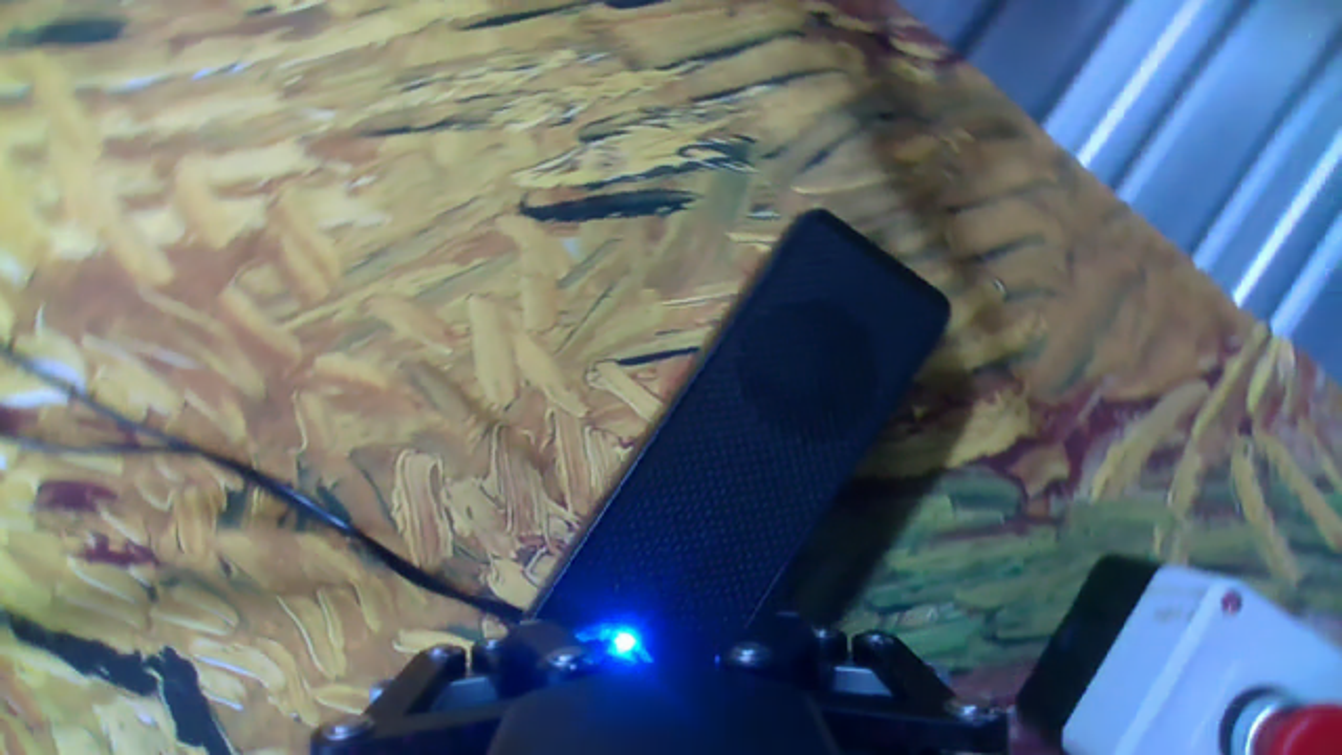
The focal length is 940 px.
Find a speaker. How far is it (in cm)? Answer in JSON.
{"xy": [758, 443], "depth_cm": 28.3}
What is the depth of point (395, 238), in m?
0.330
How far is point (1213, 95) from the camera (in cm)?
36.2
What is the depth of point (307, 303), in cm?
32.6
